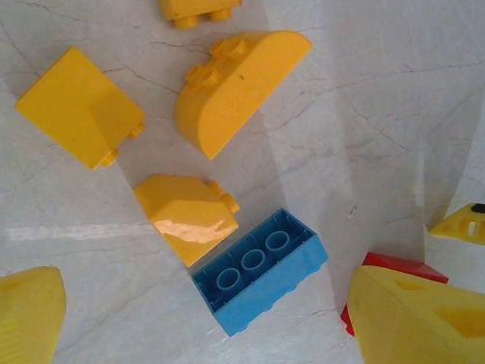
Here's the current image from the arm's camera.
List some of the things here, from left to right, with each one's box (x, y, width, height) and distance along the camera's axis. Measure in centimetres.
yellow toy brick: [15, 48, 129, 122], 14.2 cm
yellow toy brick: [134, 174, 106, 92], 15.5 cm
yellow toy brick: [175, 32, 137, 127], 14.5 cm
blue toy brick: [193, 209, 135, 127], 19.5 cm

